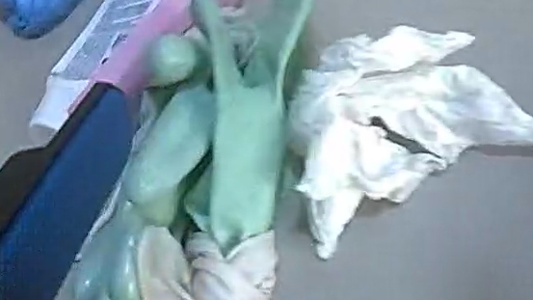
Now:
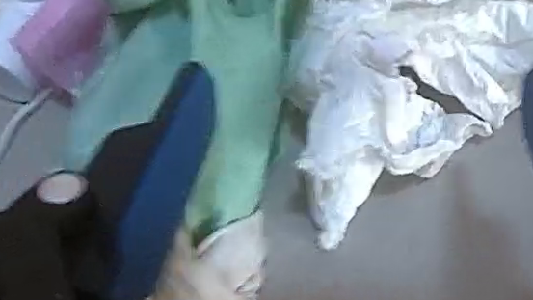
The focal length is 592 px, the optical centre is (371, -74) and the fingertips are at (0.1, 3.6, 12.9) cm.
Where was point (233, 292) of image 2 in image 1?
[255, 288]
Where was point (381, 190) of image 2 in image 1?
[364, 212]
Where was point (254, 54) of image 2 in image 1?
[263, 113]
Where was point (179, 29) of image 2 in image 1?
[205, 97]
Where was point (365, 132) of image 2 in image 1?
[347, 166]
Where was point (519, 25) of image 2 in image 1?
[461, 84]
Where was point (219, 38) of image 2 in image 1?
[236, 102]
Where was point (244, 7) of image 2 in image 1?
[252, 78]
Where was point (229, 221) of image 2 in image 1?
[250, 235]
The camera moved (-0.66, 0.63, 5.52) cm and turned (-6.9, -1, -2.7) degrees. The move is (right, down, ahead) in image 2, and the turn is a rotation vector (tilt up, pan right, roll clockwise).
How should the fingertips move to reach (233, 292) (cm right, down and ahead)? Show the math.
Match in image 1: (255, 288)
Lens distortion: too large to triangulate
Estimated depth ≈ 11.8 cm
Right of the camera ≈ -3.3 cm
Down from the camera ≈ 8.7 cm
Offset = (right, down, depth) − fingertips = (-3.3, 8.7, 11.8) − (0.1, 3.6, 12.9) = (-3.4, 5.1, -1.1) cm
Is that point where the fingertips would close? no
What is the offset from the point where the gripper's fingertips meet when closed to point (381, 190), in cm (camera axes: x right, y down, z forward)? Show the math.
Match in image 1: (364, 212)
Lens distortion: too large to triangulate
Estimated depth ≈ 15.7 cm
Right of the camera ≈ 0.3 cm
Down from the camera ≈ 7.5 cm
Offset = (right, down, depth) − fingertips = (0.3, 7.5, 15.7) − (0.1, 3.6, 12.9) = (0.2, 3.9, 2.8) cm
Is that point where the fingertips would close? no
